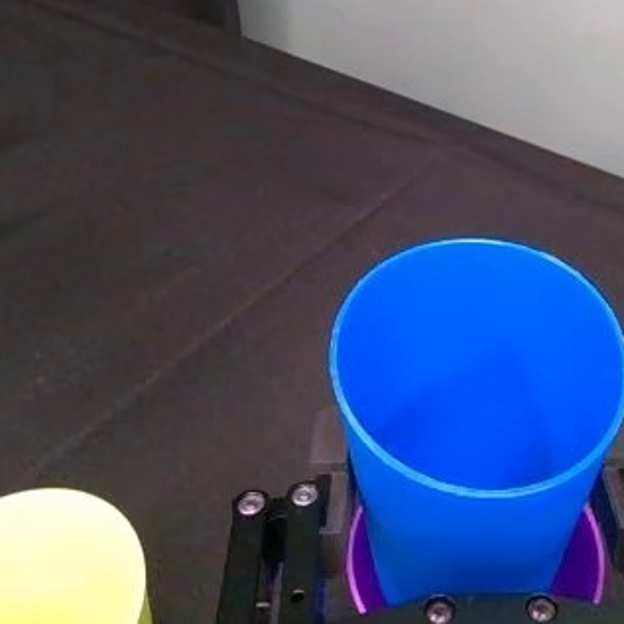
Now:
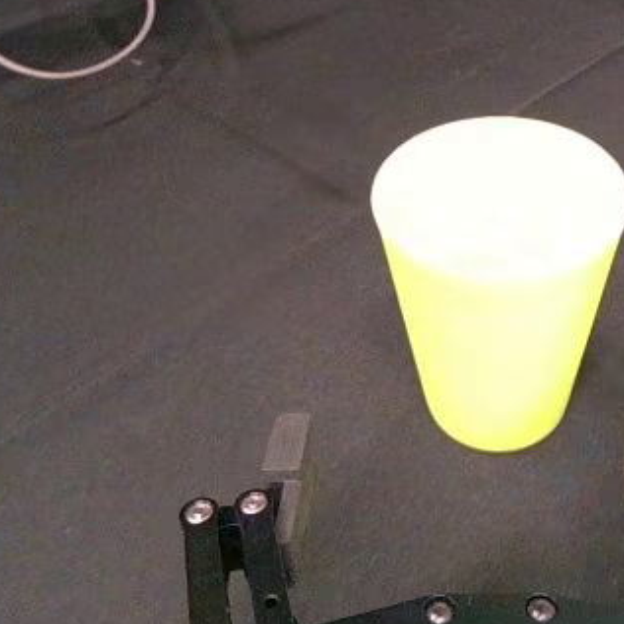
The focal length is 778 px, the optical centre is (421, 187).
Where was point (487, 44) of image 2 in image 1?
[185, 254]
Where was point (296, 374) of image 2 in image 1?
out of view
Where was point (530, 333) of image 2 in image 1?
out of view
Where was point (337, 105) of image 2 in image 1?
[4, 348]
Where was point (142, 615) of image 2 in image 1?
out of view
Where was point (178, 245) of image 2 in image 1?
out of view
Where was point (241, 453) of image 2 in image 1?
out of view
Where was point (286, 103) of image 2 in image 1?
out of view
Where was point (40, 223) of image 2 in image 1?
out of view
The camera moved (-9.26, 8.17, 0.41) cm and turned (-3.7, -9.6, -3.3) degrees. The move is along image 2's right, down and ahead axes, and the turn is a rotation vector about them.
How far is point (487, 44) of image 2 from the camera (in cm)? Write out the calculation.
In image 1: (185, 254)
Lens distortion: small
With the camera's turn undone = (185, 254) rotated by (3.7, 9.6, 3.3) degrees = (320, 193)
Shift in x = 320 - 487 = -167 px
Pixels from centre = 320 - 421 = -101 px
Depth = (focal length × move right - pixels from centre × move ahead) / shift = (778 × (-9.26) - (-101) × 0.41) / (-167) = (-7204.28 - (-41.41)) / (-167) = -7162.87 / (-167) = 42.9 cm
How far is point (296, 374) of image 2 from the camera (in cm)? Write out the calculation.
In image 1: out of view, so can't triangulate
Estimated depth ≈ 25.6 cm
